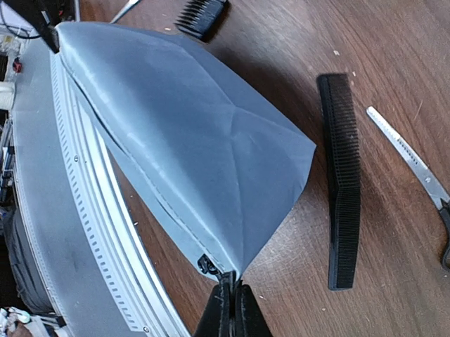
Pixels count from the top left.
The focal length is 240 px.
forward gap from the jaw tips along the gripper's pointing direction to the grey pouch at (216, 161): 3.3 cm.
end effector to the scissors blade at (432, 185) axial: 5.0 cm.
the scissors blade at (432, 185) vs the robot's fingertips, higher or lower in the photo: Higher.
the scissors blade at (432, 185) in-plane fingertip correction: 14.5 cm to the right, then 2.3 cm up.
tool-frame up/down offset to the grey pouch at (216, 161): 4.8 cm up.
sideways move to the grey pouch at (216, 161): 0.7 cm to the left.
